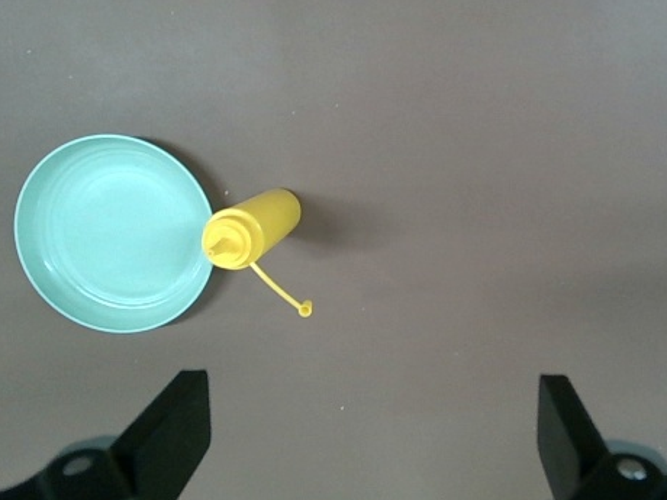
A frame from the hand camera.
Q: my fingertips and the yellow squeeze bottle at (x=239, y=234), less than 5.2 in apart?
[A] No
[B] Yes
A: [A] No
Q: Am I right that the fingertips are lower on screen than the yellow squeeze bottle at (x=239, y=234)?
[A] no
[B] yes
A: [B] yes
